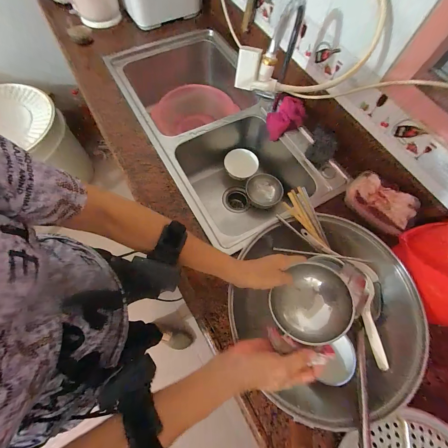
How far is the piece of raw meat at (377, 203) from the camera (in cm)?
53.3
